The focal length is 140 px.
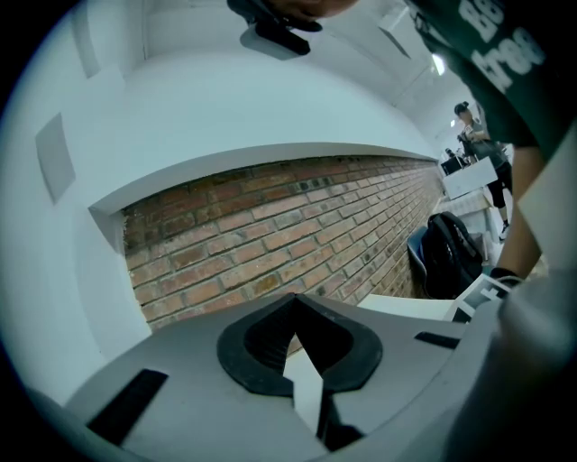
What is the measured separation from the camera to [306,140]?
44.8 centimetres

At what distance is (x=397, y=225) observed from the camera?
2.350 ft

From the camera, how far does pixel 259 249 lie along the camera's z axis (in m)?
0.429

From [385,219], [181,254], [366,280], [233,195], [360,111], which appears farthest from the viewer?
[360,111]

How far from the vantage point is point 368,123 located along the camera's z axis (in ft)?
2.417

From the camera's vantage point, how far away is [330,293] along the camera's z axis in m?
0.462

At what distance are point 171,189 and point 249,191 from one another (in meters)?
0.286

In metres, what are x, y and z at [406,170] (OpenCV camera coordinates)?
(1.155, -0.585, 1.038)

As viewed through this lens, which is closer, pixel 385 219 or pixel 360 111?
pixel 385 219

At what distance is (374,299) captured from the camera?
18.20 inches

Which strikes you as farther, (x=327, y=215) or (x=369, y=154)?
(x=369, y=154)

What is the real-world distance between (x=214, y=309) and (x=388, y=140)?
4.563ft

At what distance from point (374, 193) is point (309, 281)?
64.2 cm

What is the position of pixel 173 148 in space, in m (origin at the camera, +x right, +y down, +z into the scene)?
(-0.327, -0.231, 0.281)

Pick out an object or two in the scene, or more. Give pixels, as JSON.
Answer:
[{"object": "dark backpack", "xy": [448, 254]}]

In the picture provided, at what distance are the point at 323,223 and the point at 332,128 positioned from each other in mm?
452

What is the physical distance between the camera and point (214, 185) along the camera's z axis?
436 millimetres

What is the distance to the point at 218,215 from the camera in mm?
417
